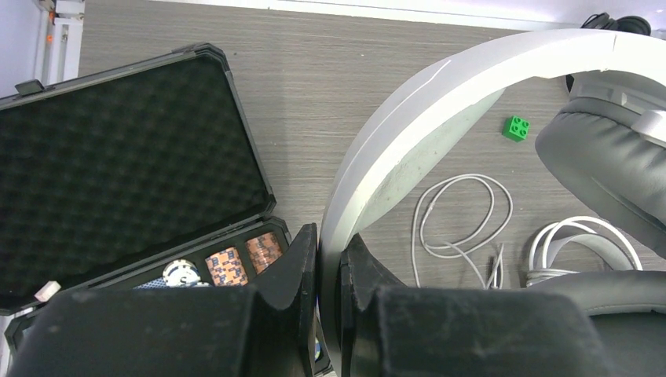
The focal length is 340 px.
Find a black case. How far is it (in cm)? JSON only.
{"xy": [135, 188], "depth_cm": 38.2}
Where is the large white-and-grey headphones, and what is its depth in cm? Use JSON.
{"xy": [600, 143], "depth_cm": 12.3}
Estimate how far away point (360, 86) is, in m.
0.55
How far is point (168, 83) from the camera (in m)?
0.34
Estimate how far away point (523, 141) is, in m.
0.58
